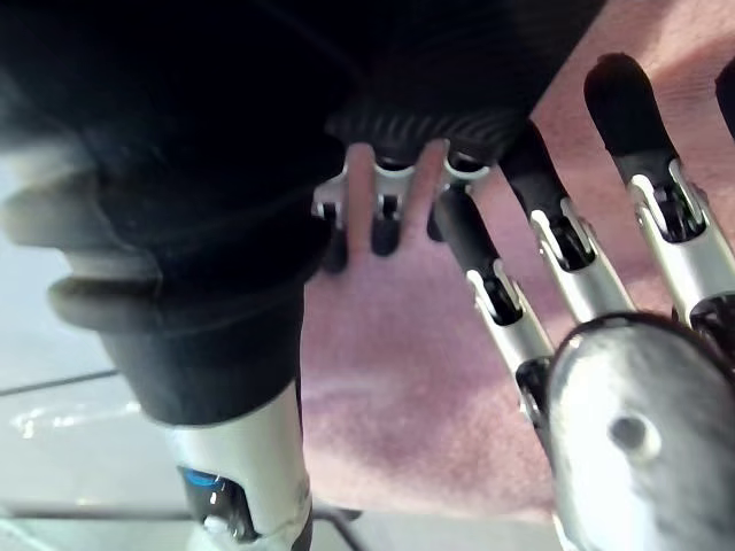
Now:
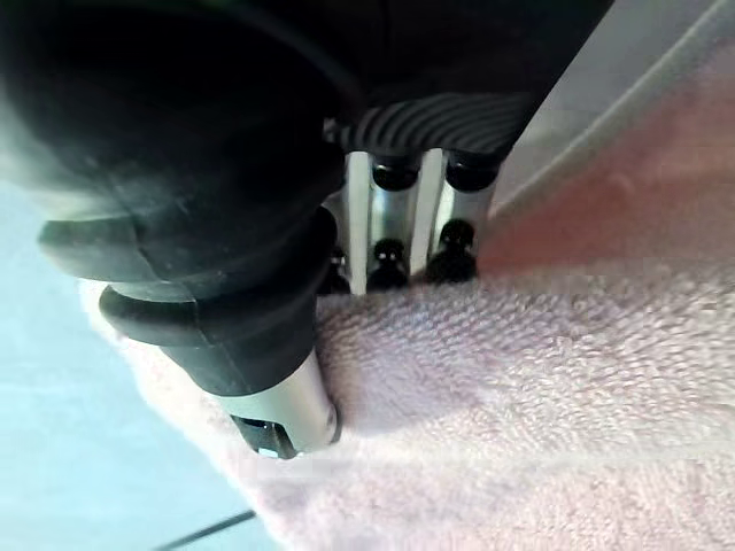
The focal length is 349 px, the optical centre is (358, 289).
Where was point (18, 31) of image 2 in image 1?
on the gripper
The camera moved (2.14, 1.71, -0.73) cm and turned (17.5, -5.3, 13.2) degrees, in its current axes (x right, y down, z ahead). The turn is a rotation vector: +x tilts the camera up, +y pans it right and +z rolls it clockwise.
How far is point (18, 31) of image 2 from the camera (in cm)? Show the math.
Match in image 1: it moves with the camera, so can't triangulate
Depth ≈ 3.5 cm
